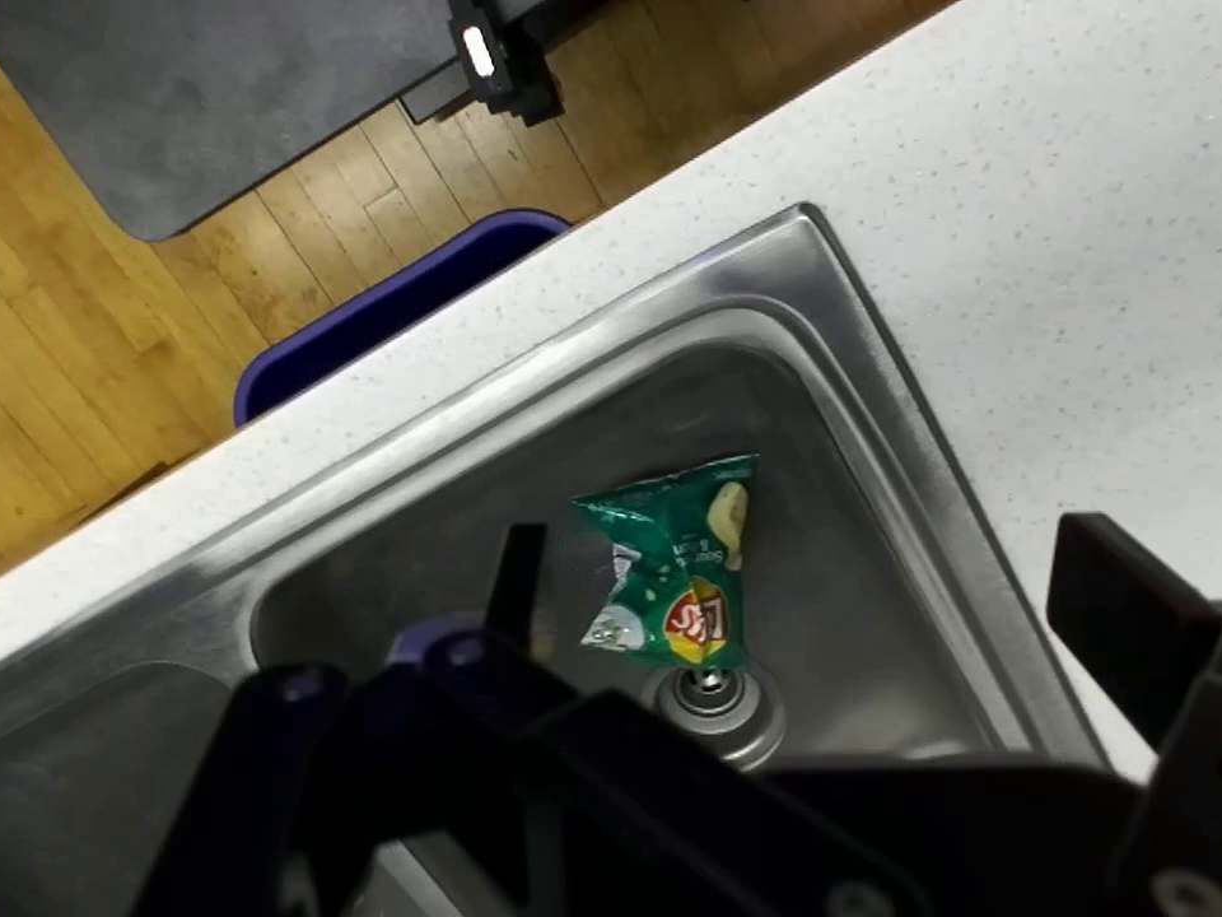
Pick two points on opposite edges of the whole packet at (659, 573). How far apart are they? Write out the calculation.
Physical size ≈ 12.0 cm
Edges: (654, 662), (666, 475)
Apparent size = √((666 - 654)² + (662 - 475)²) = 187 px
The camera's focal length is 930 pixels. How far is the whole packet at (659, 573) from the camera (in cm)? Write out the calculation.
Distance = focal length · physical size / apparent size = 930 · 12.0 / 187 = 59.7 cm
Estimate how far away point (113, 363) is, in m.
1.382
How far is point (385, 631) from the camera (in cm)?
67.0
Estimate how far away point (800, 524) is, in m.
0.643
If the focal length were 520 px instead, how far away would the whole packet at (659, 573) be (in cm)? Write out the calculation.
Distance = focal length · physical size / apparent size = 520 · 12.0 / 187 = 33.4 cm
